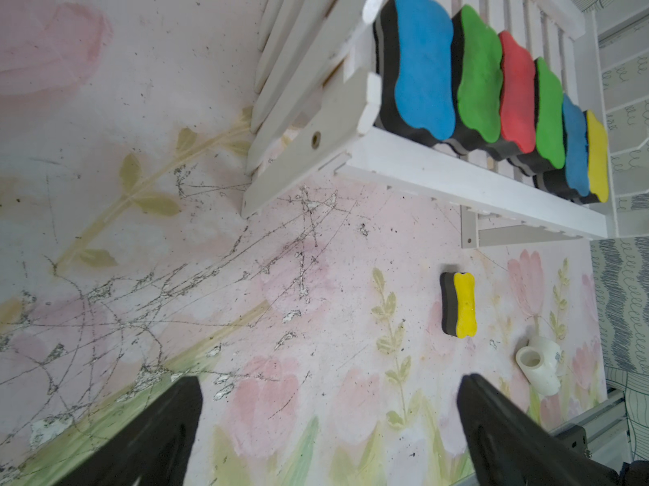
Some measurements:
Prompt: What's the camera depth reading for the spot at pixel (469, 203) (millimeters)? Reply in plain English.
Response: The scene depth at the spot at pixel (469, 203) is 154 mm.

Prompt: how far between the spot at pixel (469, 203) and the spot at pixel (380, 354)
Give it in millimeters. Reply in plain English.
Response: As the crow flies, the spot at pixel (469, 203) to the spot at pixel (380, 354) is 185 mm.

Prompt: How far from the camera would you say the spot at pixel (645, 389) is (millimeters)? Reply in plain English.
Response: The distance between the lens and the spot at pixel (645, 389) is 532 mm.

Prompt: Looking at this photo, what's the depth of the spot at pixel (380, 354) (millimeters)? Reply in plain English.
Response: In this image, the depth of the spot at pixel (380, 354) is roughly 284 mm.

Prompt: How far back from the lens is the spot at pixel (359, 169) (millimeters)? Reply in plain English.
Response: The scene depth at the spot at pixel (359, 169) is 114 mm.

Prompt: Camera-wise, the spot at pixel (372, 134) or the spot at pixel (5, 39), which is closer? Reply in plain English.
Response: When the spot at pixel (372, 134) and the spot at pixel (5, 39) are compared by distance to the camera, the closer is the spot at pixel (372, 134).

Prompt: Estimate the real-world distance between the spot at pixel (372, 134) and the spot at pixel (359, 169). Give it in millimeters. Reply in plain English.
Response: Straight-line distance, the spot at pixel (372, 134) to the spot at pixel (359, 169): 17 mm.

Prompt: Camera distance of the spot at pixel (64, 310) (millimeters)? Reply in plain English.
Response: From where the picture was taken, the spot at pixel (64, 310) is about 176 mm away.

